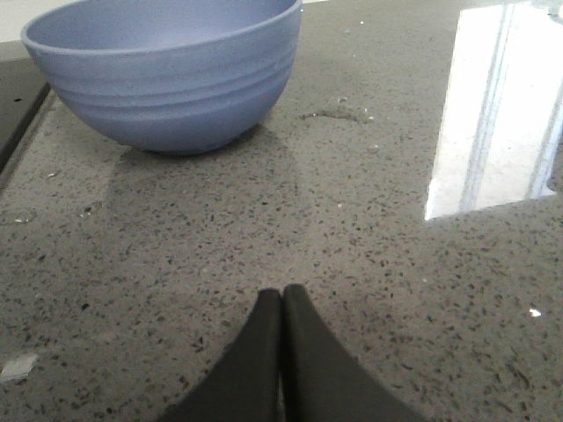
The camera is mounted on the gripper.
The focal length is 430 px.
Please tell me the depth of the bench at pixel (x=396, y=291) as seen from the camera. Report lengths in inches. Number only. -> 6.4
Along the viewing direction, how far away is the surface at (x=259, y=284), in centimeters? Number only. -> 16.9
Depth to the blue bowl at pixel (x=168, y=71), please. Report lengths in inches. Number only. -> 7.3
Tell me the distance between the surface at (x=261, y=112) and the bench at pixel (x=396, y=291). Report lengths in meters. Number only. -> 0.122
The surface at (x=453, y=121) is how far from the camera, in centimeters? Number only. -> 26.4
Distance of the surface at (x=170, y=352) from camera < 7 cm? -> No
